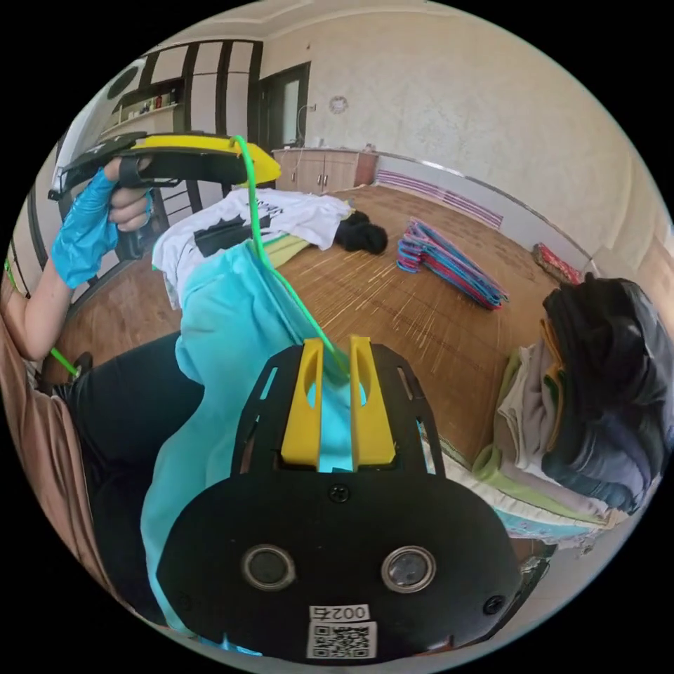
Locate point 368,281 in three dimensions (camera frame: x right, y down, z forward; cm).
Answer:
(8.1, -16.2, 53.6)

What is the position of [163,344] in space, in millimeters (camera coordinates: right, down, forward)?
(-361, 12, 304)

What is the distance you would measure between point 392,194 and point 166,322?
2327mm

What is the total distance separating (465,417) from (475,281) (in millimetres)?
416

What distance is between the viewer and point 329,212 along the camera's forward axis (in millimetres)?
633

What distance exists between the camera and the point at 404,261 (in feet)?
1.93

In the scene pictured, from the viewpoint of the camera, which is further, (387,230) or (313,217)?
(387,230)

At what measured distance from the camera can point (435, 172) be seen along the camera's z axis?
58.87 inches

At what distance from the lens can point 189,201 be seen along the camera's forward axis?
2.06 m

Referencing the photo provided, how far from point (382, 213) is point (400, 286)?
832 millimetres

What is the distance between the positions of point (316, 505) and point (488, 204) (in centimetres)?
248.4

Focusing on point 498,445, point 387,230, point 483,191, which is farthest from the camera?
point 483,191

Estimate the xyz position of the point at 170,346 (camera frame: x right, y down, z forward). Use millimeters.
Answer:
(-338, 16, 305)

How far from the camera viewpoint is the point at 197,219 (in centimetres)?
62.1

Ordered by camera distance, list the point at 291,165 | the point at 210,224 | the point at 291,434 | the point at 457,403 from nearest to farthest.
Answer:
the point at 291,434 → the point at 457,403 → the point at 210,224 → the point at 291,165

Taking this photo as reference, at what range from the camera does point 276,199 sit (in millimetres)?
786

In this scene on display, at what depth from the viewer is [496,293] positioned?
0.46m

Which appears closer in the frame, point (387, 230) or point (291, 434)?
point (291, 434)

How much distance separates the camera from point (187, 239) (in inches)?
19.64

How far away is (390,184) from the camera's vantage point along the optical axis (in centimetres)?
183.2

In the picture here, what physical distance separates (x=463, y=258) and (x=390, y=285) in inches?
13.65

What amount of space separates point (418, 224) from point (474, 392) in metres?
0.71

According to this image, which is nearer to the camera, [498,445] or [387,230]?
[498,445]
